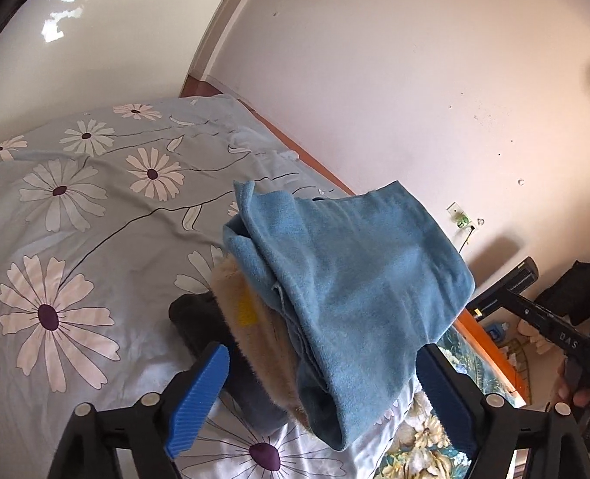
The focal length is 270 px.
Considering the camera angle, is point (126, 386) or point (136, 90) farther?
point (136, 90)

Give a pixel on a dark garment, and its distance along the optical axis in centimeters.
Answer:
(203, 324), 31.3 centimeters

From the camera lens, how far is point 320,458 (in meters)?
0.289

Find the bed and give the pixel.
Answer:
[77,234]

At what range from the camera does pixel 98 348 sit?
0.272 meters

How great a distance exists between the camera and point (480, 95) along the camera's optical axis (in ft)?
4.381

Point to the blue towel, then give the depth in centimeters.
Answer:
(350,295), 23.5 centimeters

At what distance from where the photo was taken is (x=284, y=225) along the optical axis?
0.232 m

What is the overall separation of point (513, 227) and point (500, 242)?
0.176 metres

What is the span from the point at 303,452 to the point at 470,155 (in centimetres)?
204.0

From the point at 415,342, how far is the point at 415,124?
6.193 feet

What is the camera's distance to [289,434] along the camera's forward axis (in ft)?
0.972

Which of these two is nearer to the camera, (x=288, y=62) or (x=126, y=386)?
(x=126, y=386)

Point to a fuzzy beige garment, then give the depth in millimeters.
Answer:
(254, 338), 217 millimeters

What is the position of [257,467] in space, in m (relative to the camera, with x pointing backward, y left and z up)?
(-0.245, 0.057, -0.287)

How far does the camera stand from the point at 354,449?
312mm

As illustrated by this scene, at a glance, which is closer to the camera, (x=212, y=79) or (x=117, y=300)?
(x=117, y=300)

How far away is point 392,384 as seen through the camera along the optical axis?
0.202 m

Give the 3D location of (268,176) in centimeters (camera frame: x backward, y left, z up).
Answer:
(-68.6, 7.0, 16.5)

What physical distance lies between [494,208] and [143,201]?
7.169 feet

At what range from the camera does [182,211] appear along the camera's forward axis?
0.495 metres
